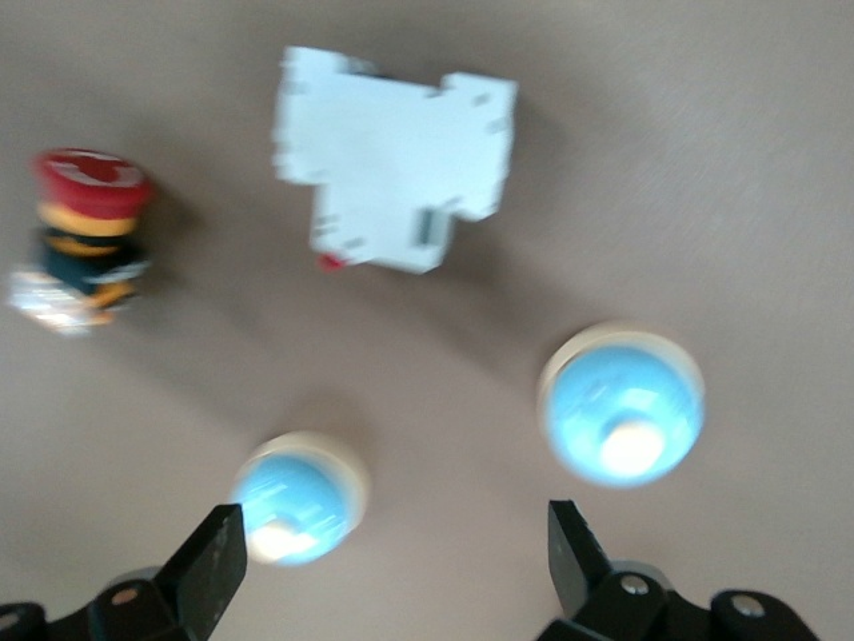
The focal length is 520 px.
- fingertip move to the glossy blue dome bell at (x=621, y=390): Right 8.3 cm, up 3.0 cm and forward 3.3 cm
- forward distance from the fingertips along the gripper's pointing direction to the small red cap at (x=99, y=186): 5.5 cm
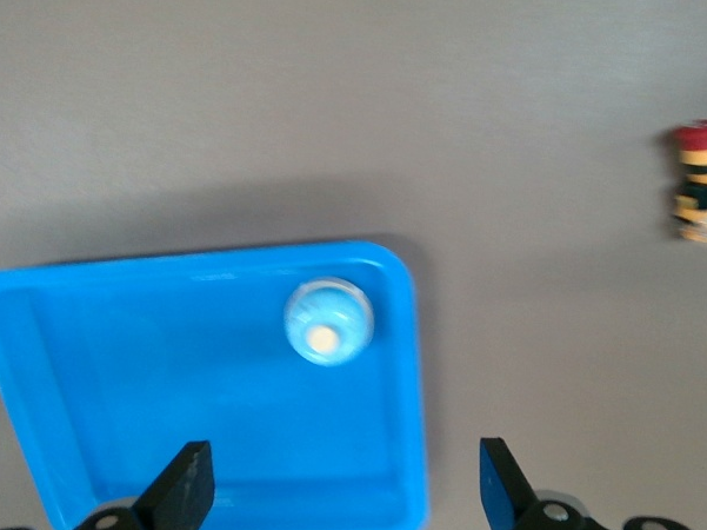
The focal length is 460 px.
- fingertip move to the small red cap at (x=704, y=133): Right 21.4 cm, up 13.7 cm and forward 12.8 cm
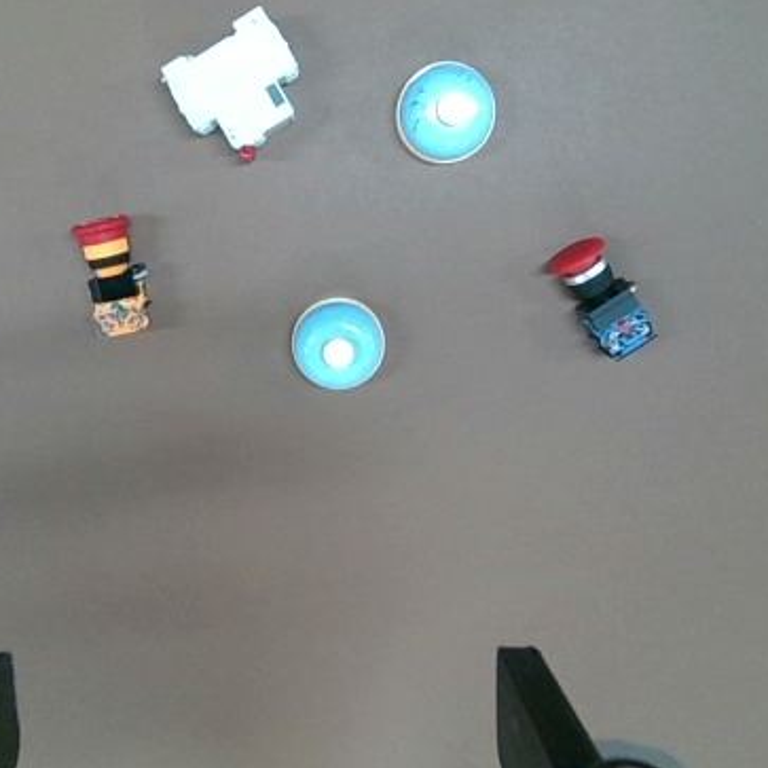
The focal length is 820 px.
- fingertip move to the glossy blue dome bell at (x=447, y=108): Right 9.9 cm, up 17.8 cm and forward 36.0 cm
